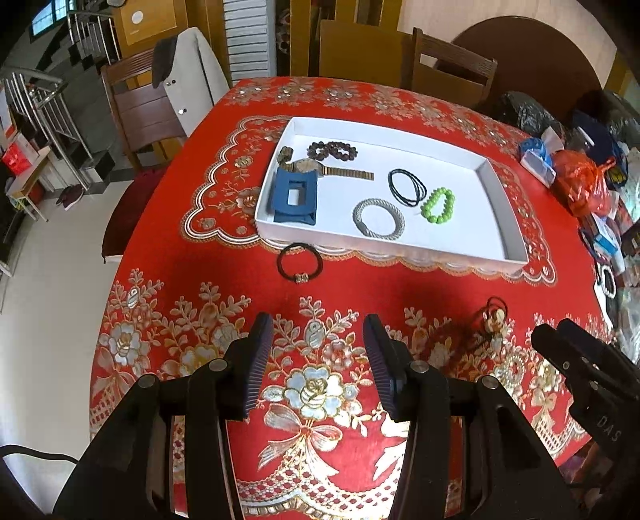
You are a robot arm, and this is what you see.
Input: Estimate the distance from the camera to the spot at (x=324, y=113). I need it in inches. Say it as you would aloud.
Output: Sixteen inches
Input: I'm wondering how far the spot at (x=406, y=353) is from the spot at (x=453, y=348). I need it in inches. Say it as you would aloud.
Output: Seven inches
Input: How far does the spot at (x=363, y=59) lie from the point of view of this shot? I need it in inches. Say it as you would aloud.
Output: Twenty-eight inches
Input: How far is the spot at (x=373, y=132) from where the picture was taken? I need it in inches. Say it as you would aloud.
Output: Thirteen inches
